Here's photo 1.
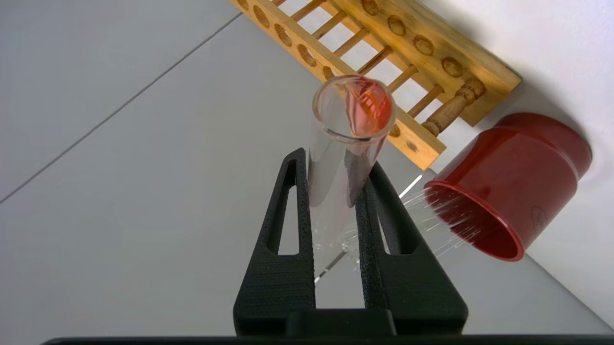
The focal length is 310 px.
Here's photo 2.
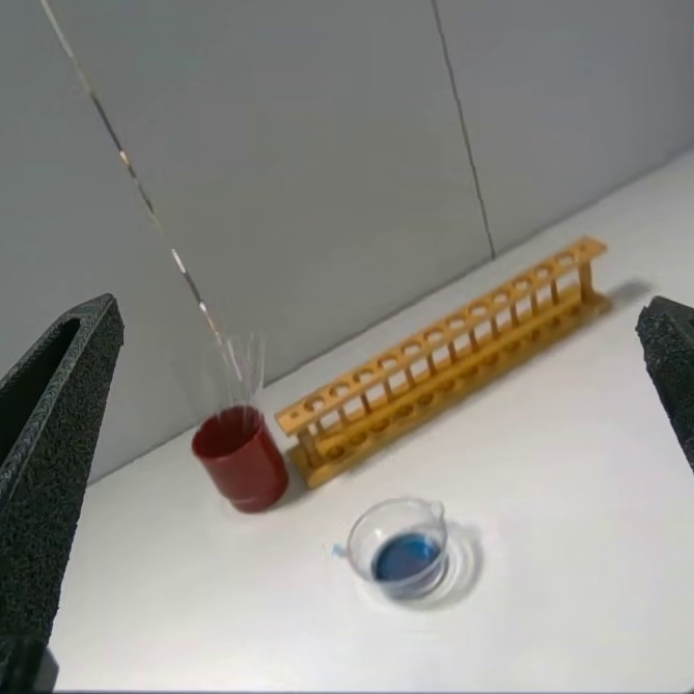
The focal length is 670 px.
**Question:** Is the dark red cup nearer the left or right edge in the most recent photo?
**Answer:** left

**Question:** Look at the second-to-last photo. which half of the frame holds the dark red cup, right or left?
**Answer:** right

